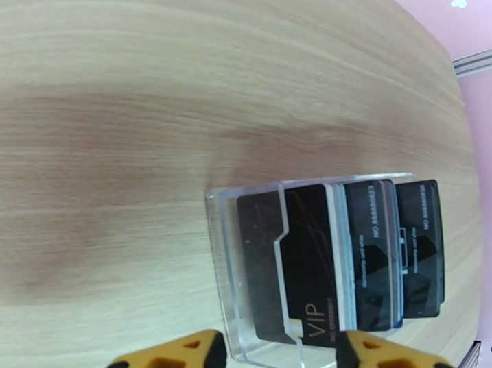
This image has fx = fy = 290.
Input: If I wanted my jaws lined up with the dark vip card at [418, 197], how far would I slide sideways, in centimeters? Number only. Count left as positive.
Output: -8.4
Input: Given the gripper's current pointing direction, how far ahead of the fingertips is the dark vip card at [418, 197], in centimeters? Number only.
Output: 8.5
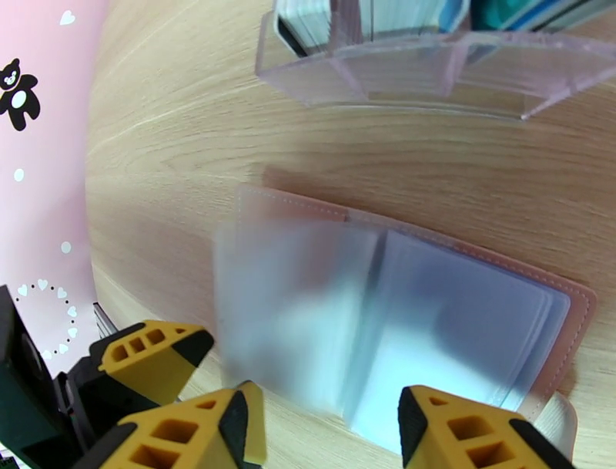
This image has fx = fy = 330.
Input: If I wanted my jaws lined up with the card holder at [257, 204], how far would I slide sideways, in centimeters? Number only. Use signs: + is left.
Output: 3.3
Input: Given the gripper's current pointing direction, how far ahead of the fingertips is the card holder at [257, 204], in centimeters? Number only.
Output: 9.6
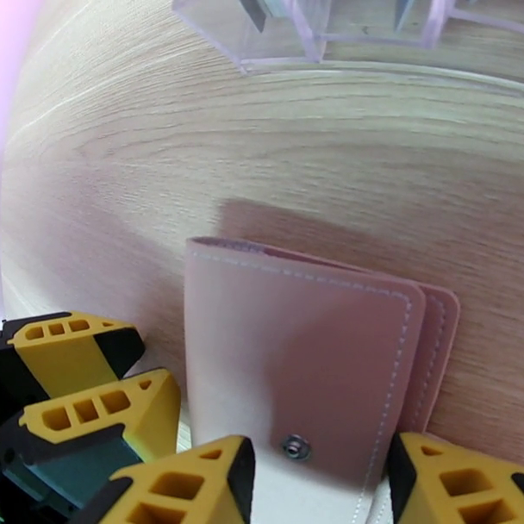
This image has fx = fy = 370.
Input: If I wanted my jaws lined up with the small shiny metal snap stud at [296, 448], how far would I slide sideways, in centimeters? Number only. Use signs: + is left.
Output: 0.8
